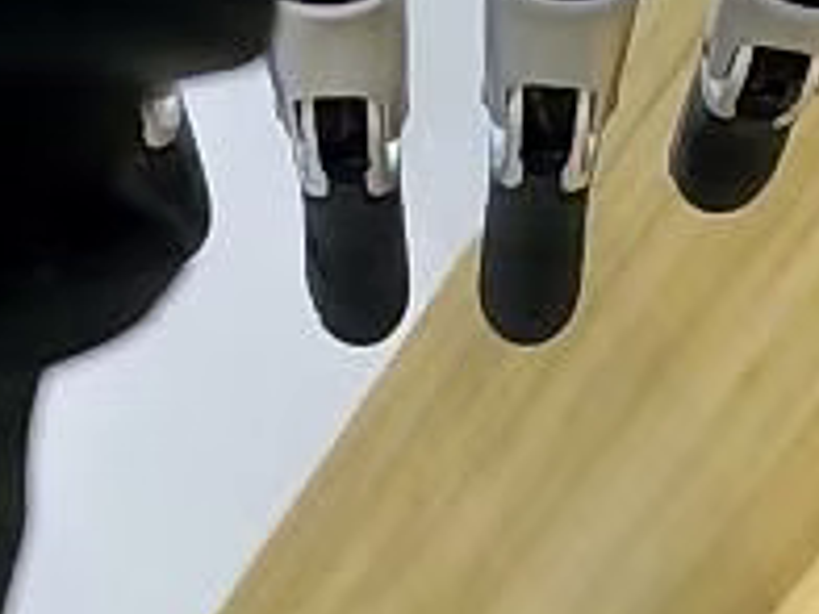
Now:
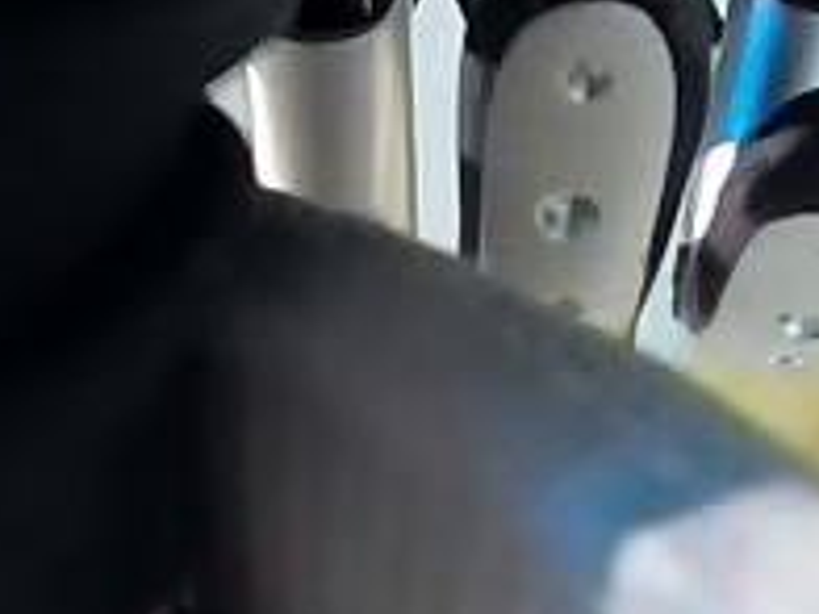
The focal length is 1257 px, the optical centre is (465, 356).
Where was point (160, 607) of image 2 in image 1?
on the gripper
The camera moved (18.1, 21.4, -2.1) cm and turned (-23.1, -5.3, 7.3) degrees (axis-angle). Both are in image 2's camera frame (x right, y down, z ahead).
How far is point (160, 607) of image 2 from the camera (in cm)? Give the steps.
Match in image 1: it moves with the camera, so can't triangulate
Depth by eye ≈ 6.9 cm
